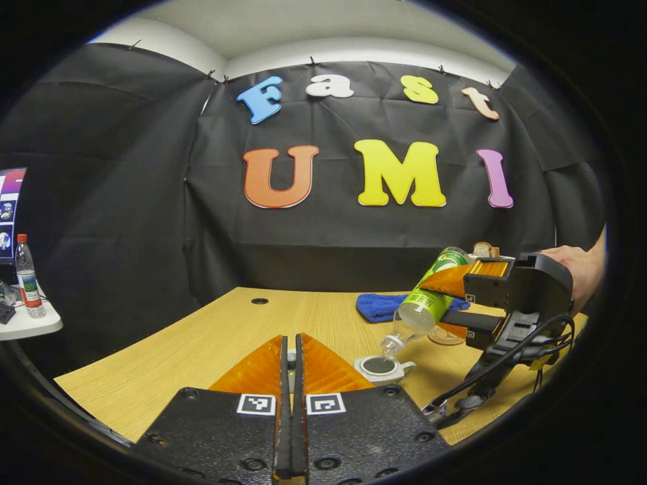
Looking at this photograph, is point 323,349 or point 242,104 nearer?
point 323,349

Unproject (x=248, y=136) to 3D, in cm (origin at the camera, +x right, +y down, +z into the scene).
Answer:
(-31.5, -54.4, 80.9)

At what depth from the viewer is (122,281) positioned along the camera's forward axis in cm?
49.2

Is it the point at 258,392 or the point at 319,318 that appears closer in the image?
the point at 258,392

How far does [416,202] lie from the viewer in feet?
2.35

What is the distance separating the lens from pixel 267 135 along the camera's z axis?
804mm

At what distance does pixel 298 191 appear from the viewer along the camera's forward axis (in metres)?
0.77

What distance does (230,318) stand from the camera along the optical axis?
449mm

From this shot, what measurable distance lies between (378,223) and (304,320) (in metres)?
0.44

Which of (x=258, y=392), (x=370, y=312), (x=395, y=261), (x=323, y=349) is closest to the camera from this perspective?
(x=258, y=392)

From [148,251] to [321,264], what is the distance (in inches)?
25.87

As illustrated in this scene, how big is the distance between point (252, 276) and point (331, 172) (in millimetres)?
538

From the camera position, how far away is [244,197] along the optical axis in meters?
0.80

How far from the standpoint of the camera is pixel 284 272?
76.3 cm

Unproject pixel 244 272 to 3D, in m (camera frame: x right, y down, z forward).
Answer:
(-0.301, 0.133, 0.784)

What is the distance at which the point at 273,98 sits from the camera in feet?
2.64

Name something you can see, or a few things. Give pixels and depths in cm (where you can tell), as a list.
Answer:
- white side table [21, 325]
- light wood tabletop [236, 330]: 39.2 cm

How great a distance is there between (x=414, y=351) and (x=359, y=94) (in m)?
1.07
